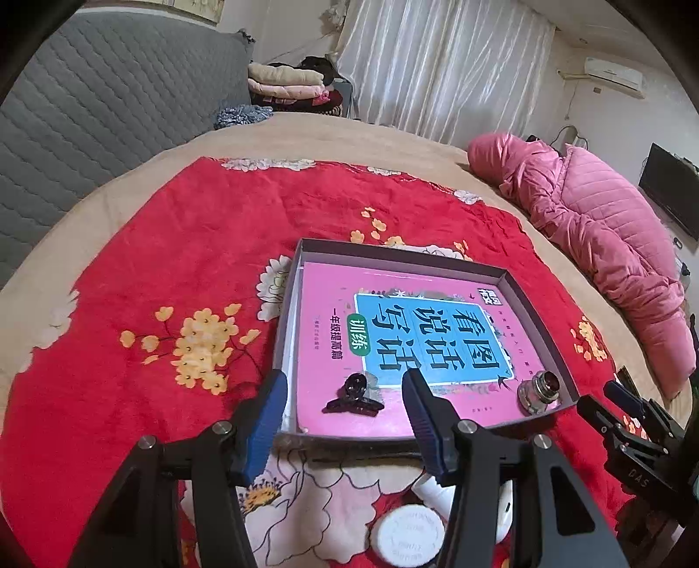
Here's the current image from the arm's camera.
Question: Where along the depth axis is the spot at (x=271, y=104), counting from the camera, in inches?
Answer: Close to 51.8 inches.

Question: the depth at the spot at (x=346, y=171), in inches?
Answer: Roughly 22.0 inches.

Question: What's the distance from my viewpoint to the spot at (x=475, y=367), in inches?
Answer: Looks like 9.7 inches.

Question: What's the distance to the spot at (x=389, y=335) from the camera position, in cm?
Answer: The camera is 26.1 centimeters from the spot at (x=389, y=335).

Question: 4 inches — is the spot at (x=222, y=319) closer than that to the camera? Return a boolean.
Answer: False

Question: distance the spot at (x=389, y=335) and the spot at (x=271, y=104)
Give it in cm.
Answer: About 177.3 centimeters apart.

